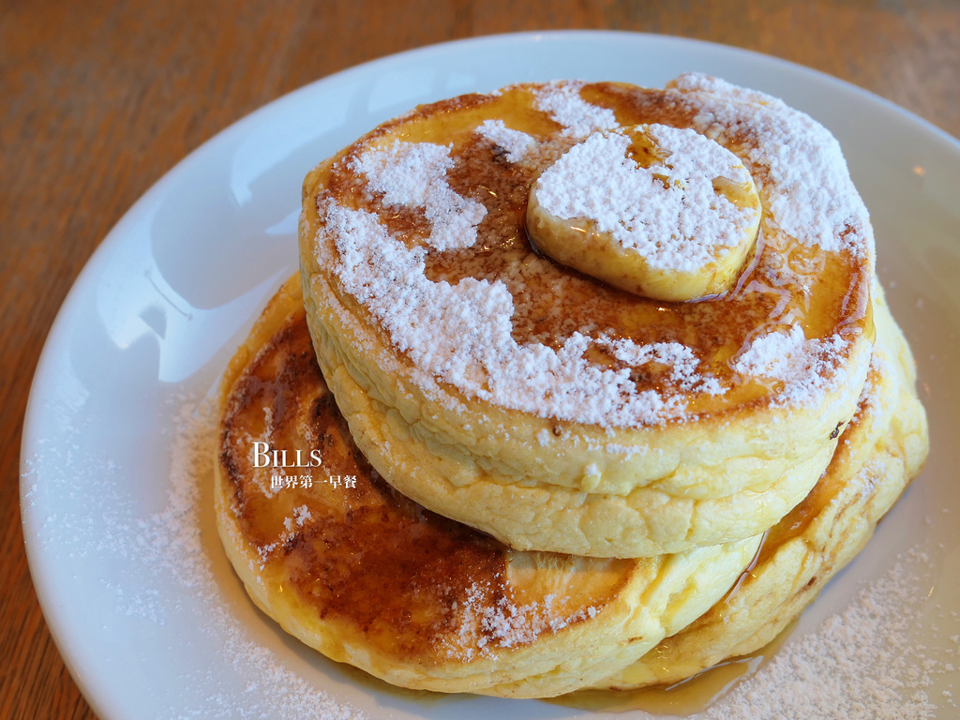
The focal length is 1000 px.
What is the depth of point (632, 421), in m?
0.176
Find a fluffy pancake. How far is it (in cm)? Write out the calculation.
Pixel: (573, 345)
Endpoints: (305, 276), (865, 379)
Apparent size = sqrt((865 - 305)**2 + (379 - 276)**2) = 569 px
Real size ~ 10.9 cm
Depth = focal length * real size / apparent size = 1000 * 10.9 / 569 = 19.2 cm
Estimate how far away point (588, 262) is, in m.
0.196
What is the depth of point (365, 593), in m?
0.206
